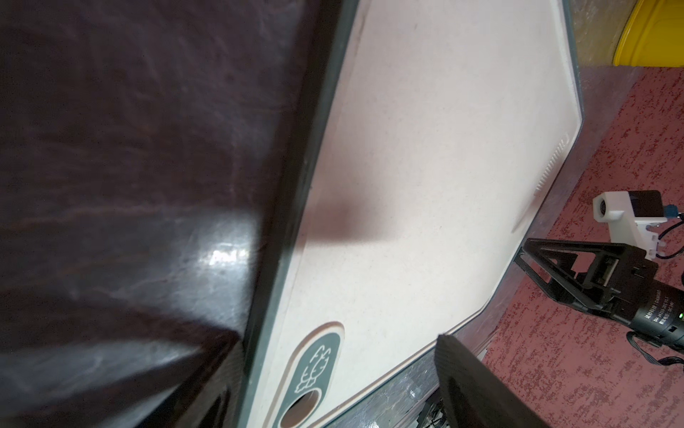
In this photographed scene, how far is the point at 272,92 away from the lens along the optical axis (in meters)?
0.068

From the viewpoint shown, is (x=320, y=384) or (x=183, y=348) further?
(x=320, y=384)

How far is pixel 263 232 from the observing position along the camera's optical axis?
0.275 ft

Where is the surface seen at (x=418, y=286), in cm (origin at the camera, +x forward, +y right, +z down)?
(16.2, 5.3, 4.7)

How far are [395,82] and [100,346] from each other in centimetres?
11.5

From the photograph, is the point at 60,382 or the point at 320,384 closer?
the point at 60,382

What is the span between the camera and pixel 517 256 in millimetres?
361

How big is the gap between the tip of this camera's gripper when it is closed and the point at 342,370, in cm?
5.9

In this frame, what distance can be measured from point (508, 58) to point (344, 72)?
9.9cm

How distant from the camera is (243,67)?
2.42 inches

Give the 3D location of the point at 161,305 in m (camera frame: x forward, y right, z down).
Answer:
(0.072, -0.054, 0.026)

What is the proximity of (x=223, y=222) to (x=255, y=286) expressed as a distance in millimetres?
30

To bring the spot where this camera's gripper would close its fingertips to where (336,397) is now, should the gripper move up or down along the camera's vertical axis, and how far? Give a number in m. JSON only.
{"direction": "down", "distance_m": 0.058}

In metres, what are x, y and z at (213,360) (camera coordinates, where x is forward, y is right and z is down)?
(0.078, -0.042, 0.046)

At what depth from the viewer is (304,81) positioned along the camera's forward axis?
72mm

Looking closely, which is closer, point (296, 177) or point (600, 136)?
point (296, 177)

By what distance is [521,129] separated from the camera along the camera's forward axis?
0.545 feet

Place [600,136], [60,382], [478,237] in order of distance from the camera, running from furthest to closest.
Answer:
[600,136]
[478,237]
[60,382]

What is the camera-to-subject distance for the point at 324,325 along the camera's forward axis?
11.3 centimetres

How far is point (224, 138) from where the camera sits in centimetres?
6.5

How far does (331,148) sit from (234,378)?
0.085 metres

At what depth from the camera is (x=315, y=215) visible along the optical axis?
8.5cm

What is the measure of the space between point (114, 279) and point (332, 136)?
0.070 meters

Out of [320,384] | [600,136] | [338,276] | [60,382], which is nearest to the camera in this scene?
[60,382]

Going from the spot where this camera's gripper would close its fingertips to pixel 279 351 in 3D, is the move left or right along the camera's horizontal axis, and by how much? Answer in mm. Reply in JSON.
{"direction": "left", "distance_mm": 25}

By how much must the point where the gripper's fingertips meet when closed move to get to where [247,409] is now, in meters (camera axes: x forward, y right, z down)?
(0.006, -0.039, 0.028)

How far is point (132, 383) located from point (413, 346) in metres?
0.195
